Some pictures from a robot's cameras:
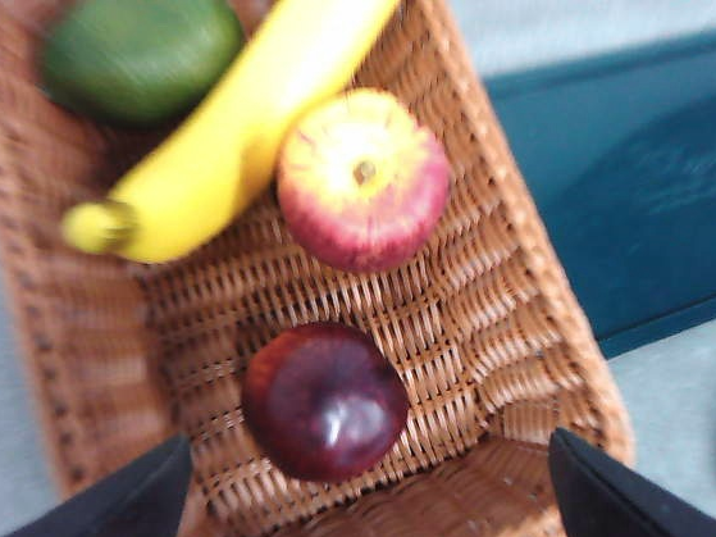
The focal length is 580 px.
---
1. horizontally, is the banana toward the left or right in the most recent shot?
left
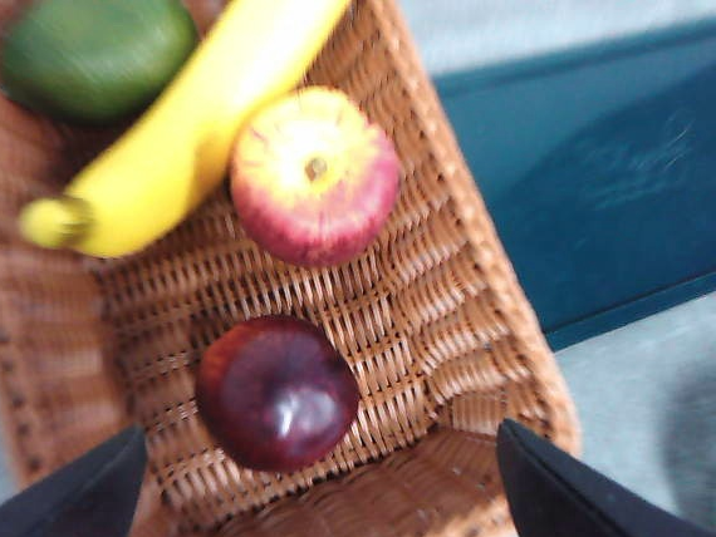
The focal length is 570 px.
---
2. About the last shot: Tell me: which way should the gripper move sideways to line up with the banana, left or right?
left
